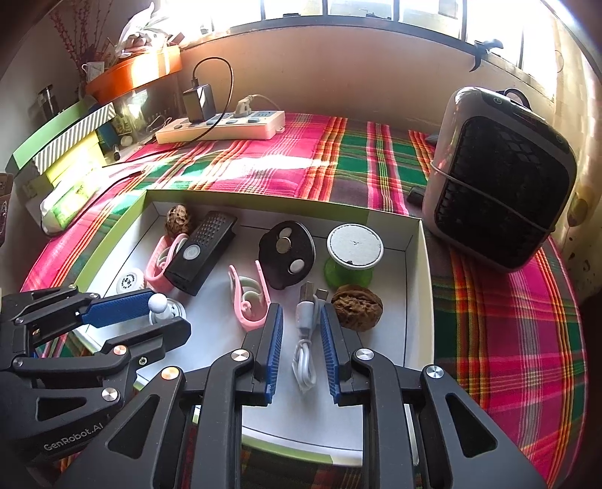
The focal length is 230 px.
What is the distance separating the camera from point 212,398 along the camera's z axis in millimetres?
56

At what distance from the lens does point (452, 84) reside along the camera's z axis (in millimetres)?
282

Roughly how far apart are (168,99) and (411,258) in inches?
25.32

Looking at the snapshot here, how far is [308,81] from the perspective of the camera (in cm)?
38.9

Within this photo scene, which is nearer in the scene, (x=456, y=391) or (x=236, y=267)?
(x=456, y=391)

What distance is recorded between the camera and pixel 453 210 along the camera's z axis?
143 mm

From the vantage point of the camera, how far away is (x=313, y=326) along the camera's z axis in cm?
12.5

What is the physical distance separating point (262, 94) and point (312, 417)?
1.855ft

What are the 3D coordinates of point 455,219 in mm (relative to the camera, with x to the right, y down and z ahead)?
(119, -25, 146)

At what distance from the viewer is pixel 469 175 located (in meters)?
0.12

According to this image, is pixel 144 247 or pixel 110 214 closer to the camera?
pixel 144 247

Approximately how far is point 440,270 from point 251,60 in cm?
54.2

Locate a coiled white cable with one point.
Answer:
(306, 337)

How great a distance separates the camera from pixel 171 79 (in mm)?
399

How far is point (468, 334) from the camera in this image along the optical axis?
0.12 meters

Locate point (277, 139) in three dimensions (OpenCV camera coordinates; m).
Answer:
(-0.033, -0.170, 0.317)

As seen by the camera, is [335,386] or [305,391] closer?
[335,386]

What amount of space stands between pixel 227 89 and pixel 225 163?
0.34 metres
